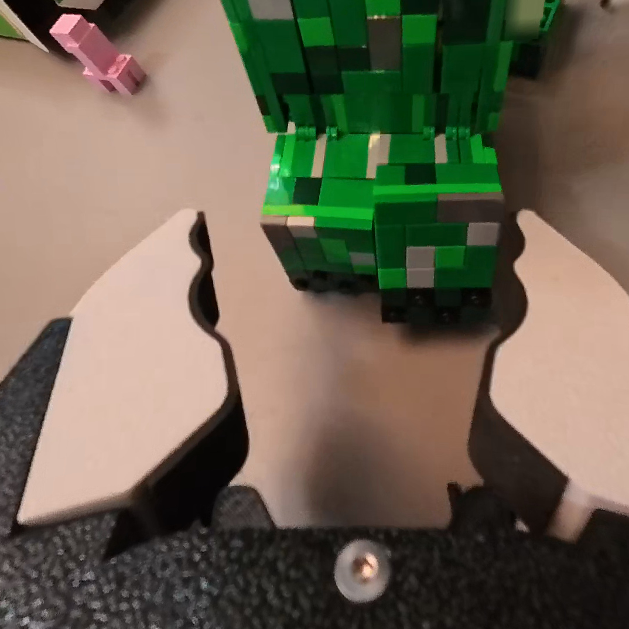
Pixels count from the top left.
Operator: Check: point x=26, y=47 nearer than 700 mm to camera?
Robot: yes
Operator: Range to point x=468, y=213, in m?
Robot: 0.114 m.
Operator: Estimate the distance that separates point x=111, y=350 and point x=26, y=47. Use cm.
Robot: My estimate is 31.4 cm.
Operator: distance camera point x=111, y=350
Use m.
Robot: It's 0.086 m away.
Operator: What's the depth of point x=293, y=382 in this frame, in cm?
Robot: It's roughly 17.1 cm from the lens.
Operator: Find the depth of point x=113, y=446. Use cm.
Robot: About 7.2 cm.
